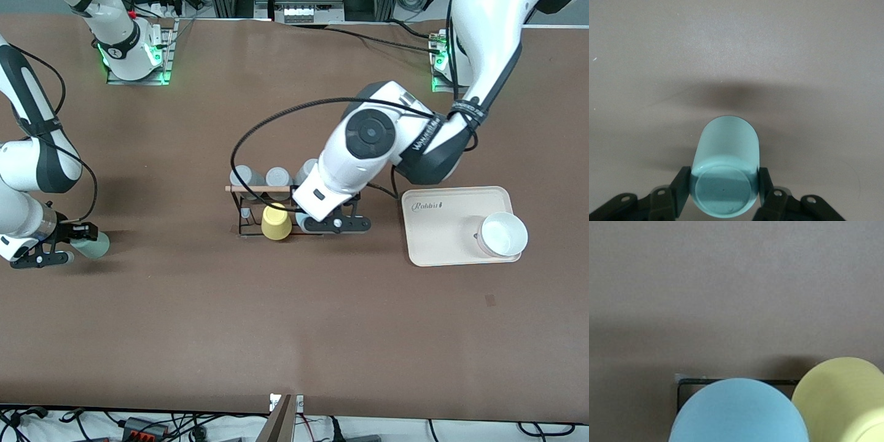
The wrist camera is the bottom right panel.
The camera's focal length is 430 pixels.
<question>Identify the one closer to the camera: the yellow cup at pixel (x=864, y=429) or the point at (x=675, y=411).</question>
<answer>The yellow cup at pixel (x=864, y=429)</answer>
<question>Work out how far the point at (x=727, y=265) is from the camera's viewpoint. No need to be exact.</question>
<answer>0.37 metres</answer>
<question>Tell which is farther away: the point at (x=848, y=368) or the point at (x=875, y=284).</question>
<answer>The point at (x=875, y=284)</answer>
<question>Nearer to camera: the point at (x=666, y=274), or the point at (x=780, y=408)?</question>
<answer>The point at (x=780, y=408)</answer>
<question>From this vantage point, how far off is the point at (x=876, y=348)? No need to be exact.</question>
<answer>0.39 metres</answer>
